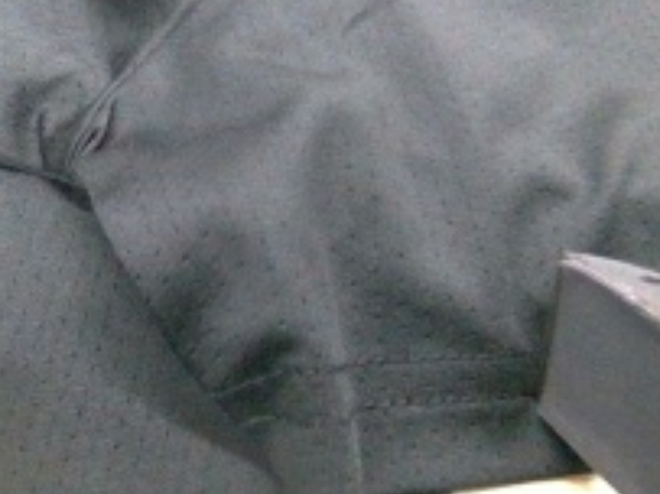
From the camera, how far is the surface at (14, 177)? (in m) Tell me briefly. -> The distance between the lens and the surface at (14, 177) is 0.096 meters.
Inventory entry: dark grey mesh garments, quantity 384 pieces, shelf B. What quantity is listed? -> The listed quantity is 384 pieces.
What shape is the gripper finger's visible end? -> It is blocky and angular, with flat faces and straight edges.
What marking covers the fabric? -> The fabric is covered with small dark dots that look like perforations.
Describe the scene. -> A dark grey garment lies loosely spread out, with wrinkles and a stitched hem. Part of a grey gripper finger shows at the right edge. A small strip of a pale surface is visible at the bottom.
